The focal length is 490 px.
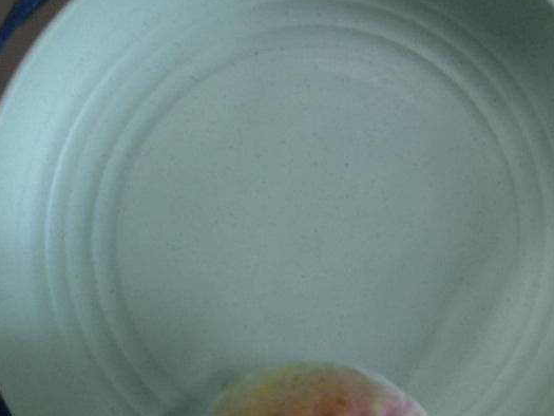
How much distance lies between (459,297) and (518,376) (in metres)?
0.036

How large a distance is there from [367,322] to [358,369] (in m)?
0.018

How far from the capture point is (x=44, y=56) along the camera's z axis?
0.151 m

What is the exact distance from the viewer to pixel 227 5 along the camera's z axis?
173mm

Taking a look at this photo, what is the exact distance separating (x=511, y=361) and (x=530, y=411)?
18mm

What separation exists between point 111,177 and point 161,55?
0.047 m

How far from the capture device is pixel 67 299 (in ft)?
0.563

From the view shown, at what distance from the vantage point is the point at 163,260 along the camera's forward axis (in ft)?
0.595

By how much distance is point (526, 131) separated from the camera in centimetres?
18.6

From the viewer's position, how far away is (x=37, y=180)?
166 mm

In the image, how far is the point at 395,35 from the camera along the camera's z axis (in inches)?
7.19

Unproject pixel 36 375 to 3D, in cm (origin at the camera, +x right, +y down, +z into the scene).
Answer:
(-8.1, 5.6, 16.2)

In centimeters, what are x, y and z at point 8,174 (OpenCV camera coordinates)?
(-8.8, -1.1, 15.8)

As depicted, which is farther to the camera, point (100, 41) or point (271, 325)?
point (271, 325)

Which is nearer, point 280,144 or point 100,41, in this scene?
point 100,41

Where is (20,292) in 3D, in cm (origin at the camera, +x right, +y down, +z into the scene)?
(-8.7, 2.9, 16.4)

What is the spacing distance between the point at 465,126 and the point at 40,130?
6.02 inches

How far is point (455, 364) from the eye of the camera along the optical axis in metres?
0.192

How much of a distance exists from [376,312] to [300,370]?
1.78 inches

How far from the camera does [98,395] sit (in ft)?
0.571
